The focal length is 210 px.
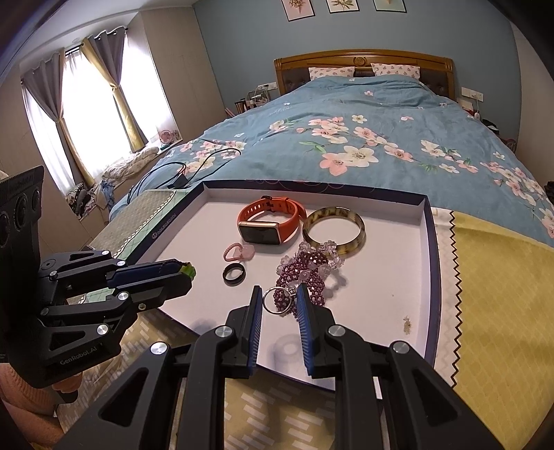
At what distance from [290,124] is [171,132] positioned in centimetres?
210.5

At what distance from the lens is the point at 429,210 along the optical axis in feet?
0.527

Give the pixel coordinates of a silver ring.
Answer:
(273, 300)

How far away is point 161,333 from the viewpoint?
0.543ft

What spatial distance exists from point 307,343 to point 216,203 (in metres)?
0.264

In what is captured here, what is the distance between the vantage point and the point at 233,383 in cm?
12.6

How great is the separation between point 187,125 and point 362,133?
7.428 ft

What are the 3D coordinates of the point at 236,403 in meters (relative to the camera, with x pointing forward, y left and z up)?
(0.114, 0.029, -0.115)

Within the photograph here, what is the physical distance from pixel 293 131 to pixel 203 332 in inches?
23.34

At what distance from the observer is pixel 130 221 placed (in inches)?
13.89

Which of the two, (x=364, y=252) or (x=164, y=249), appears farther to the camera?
(x=164, y=249)

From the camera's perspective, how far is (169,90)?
1.714 m

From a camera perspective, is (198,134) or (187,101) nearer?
(187,101)

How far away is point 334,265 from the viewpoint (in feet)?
0.539

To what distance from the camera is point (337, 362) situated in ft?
0.221

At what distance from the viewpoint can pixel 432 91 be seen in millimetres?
1116

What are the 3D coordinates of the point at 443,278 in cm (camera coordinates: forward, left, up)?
(14.2, -14.3, -3.4)

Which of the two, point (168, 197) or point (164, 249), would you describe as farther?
point (168, 197)
